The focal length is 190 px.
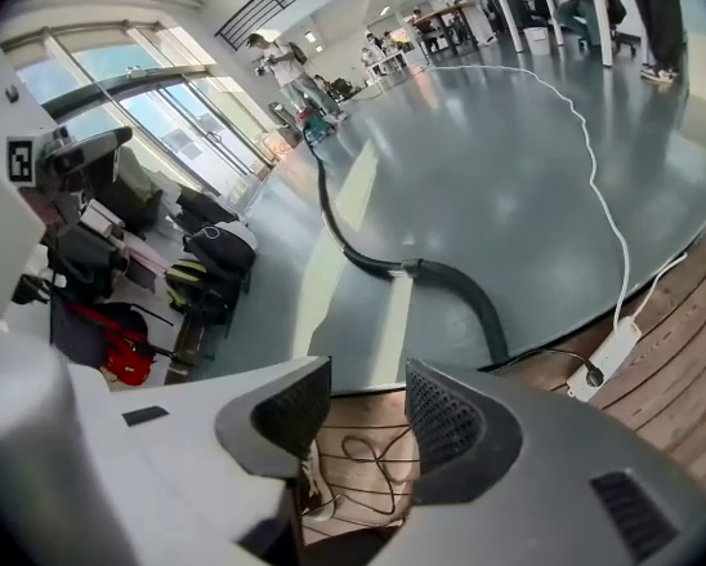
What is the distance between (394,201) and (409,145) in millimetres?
445

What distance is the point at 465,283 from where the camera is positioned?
37.2 cm

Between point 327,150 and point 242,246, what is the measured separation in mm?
1233

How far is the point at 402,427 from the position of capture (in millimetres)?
413

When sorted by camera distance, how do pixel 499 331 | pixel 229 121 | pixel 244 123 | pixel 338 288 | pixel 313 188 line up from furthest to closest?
pixel 244 123 > pixel 229 121 > pixel 313 188 > pixel 338 288 > pixel 499 331

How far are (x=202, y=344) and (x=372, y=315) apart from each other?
4.238 ft

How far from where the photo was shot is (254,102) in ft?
9.540

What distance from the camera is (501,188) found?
42.3 centimetres

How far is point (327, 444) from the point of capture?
489mm

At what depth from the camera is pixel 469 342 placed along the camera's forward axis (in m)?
0.339

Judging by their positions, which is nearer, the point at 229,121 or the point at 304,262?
the point at 304,262

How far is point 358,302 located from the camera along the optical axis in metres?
0.550

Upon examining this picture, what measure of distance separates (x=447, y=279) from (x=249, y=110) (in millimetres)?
5118

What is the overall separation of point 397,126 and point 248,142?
329.2 centimetres

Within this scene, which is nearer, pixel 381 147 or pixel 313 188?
pixel 381 147

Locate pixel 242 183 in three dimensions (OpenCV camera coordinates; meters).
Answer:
(-1.765, -1.531, 2.654)

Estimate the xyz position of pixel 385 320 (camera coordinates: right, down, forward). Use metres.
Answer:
(0.080, 0.093, 0.473)

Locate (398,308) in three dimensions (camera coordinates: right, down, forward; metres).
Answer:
(0.111, 0.064, 0.467)

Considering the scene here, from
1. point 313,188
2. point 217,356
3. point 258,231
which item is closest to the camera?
point 217,356

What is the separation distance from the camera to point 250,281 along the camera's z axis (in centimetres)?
110.4

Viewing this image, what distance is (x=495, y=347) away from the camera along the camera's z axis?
0.964 ft

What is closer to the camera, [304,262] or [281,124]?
[304,262]

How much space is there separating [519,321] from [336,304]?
472 millimetres
